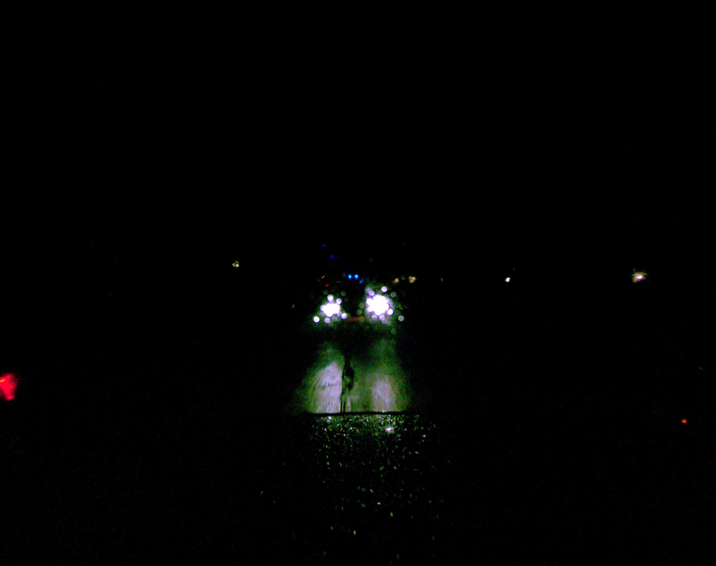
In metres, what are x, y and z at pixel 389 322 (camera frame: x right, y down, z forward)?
(1.24, 1.48, 10.25)

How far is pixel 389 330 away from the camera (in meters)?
8.54

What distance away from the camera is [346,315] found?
7423mm

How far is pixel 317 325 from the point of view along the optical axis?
10170mm

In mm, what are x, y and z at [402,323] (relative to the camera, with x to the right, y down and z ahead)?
(1667, 1479, 9828)

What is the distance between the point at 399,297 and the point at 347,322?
19.5 metres

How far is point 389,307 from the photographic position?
635 inches

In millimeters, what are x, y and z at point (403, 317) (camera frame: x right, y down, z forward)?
(1996, 1433, 11254)

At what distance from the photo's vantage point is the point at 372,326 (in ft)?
24.0

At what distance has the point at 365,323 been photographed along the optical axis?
7303 millimetres

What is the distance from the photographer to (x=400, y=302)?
19.7m

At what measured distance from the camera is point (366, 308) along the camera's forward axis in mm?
7428

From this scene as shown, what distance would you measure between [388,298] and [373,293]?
16.1m

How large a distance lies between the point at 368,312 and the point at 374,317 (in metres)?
0.62

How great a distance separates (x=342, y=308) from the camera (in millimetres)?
7393
